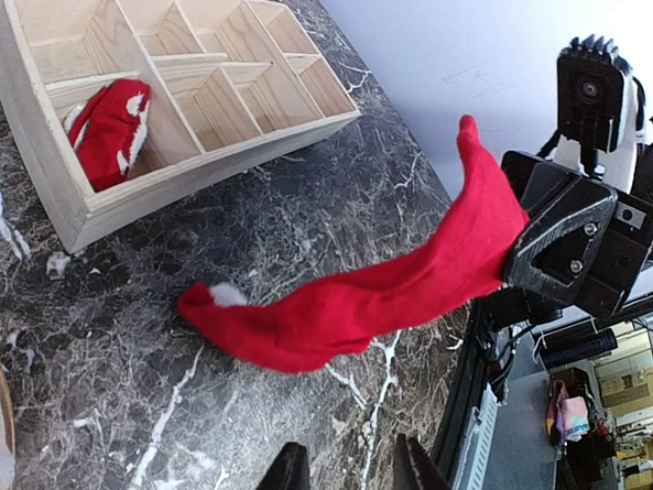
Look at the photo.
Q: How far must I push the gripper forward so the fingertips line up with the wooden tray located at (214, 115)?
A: 235 mm
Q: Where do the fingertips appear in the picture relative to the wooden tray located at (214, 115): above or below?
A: below
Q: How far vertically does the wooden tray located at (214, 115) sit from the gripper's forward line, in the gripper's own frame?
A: 74 mm up
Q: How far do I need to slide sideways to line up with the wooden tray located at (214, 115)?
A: 105 mm to the left
